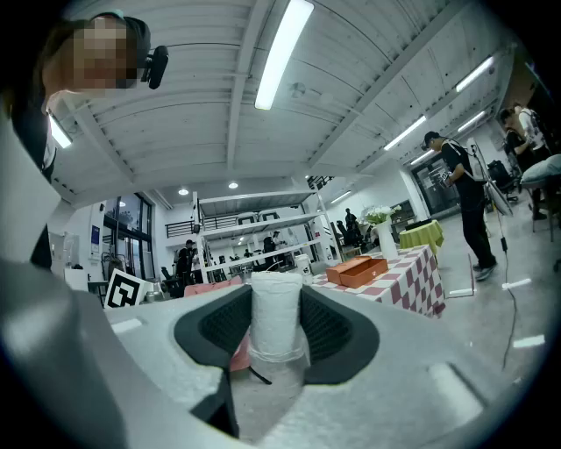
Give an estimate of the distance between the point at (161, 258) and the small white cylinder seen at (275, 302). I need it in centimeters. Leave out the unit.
760.0
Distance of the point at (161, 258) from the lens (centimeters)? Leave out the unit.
502.2
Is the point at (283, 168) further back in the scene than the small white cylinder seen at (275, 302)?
yes
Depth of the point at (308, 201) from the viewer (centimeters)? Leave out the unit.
271.2
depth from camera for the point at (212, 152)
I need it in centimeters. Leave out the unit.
208.4
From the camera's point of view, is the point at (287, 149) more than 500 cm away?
no
